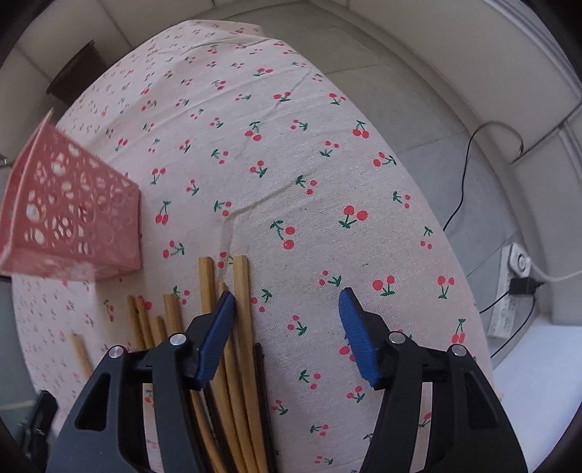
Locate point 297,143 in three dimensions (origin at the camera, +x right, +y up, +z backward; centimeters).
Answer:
(0.7, 6.5, -14.0)

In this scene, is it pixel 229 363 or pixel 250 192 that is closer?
pixel 229 363

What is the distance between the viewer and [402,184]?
129 millimetres

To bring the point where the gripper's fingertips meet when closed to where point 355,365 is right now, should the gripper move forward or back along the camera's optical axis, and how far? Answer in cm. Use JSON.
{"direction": "back", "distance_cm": 1.8}

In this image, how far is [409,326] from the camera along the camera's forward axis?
0.367 feet

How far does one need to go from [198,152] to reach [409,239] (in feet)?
0.510

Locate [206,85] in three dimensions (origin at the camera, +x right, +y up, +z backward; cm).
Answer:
(-7.5, 14.4, -16.3)

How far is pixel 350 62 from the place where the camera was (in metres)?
0.480

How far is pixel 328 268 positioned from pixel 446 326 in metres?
0.088

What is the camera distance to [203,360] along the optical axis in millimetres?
70

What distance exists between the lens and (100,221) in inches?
3.83

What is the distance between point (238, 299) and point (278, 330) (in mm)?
29

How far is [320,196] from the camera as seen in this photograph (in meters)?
0.132

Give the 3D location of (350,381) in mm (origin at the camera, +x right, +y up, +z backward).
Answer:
(37, -83, -109)

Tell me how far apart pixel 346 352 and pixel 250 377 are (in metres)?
0.057

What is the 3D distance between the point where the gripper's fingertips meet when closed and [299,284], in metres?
0.015

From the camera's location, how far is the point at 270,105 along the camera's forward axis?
0.150 meters

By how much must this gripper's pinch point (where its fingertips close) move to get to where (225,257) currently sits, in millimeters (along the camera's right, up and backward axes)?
(-38, 26, -1)

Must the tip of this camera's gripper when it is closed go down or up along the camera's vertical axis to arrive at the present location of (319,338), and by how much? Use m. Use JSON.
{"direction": "down", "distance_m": 0.019}

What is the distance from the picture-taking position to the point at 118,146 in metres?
0.159

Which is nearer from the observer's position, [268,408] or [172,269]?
[268,408]

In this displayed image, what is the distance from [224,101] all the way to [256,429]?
9.53 inches

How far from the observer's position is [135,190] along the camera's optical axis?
14.0 centimetres

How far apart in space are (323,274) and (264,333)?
47 mm
